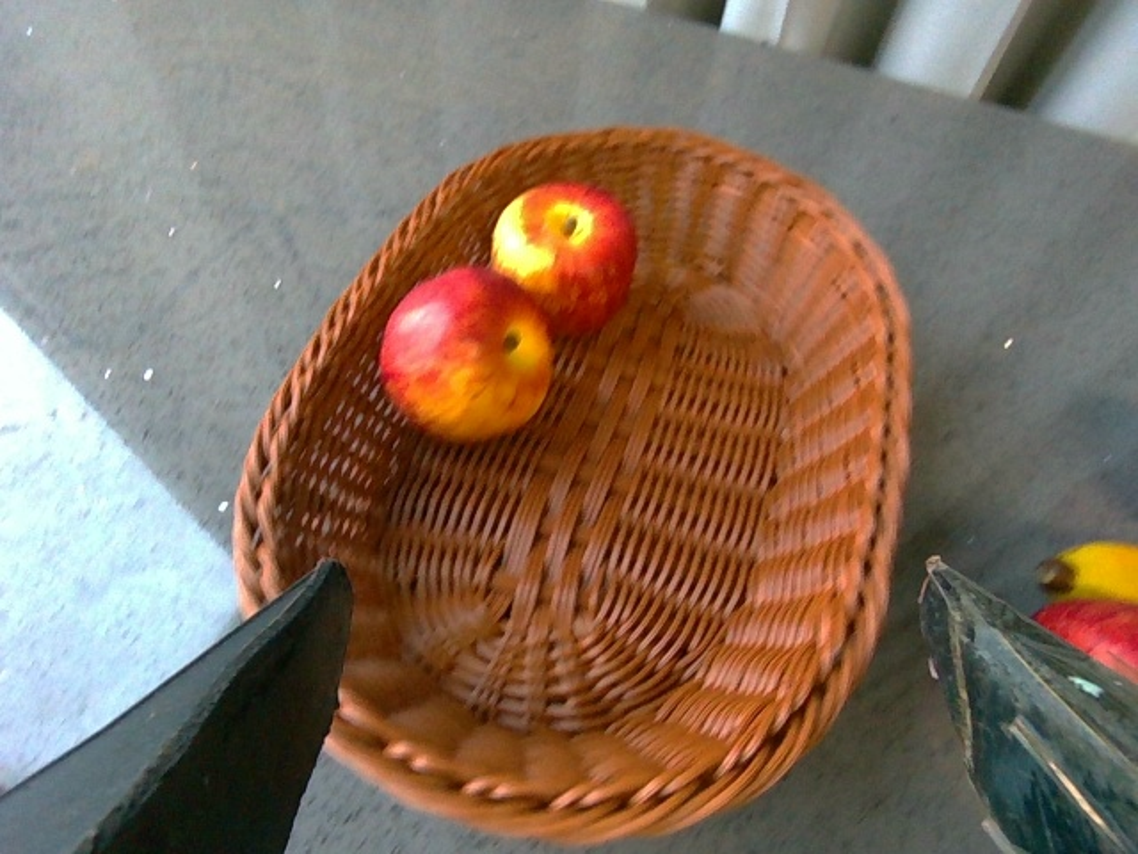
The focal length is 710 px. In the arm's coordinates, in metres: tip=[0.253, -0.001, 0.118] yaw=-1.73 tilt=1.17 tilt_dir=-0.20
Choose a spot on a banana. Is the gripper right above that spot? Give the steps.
Banana: pixel (1092, 570)
Spot straight below the gripper: (548, 775)
Error right in the image ≈ 0.219 m
Error up in the image ≈ 0.085 m
Image right, in the arm's axes = (cos(yaw), sin(yaw)) = (cos(-1.73), sin(-1.73)) = (-0.159, -0.987)
Image up, in the arm's axes = (-sin(yaw), cos(yaw)) = (0.987, -0.159)
Move = error right × image right + error up × image up = 0.219 × (-0.159, -0.987) + 0.085 × (0.987, -0.159) = (0.049, -0.230) m
Target = tip + move = (0.253, -0.001) + (0.049, -0.230) = (0.302, -0.231) m
Distance to move = √(0.049² + (-0.230)²) = 0.235 m
Lined up (within 0.02 m)? 0.235 ≥ 0.02, so no
